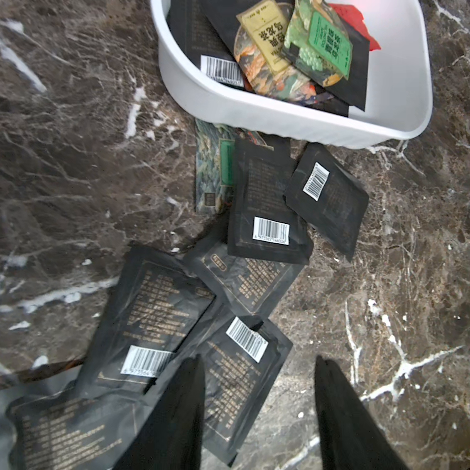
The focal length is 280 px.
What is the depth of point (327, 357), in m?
0.25
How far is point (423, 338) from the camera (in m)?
0.31
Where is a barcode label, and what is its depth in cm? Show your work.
Pixel: (241, 334)
Edge pixels: (230, 324), (263, 353)
Span in the image = sqrt((263 - 230)^2 + (353 - 324)^2) = 44 px
Actual span ≈ 3.6 cm
Depth = focal length * actual span / span in the image = 280 * 3.6 / 44 = 22.9 cm
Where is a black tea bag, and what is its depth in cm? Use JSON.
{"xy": [327, 195], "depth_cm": 25.9}
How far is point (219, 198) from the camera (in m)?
0.22
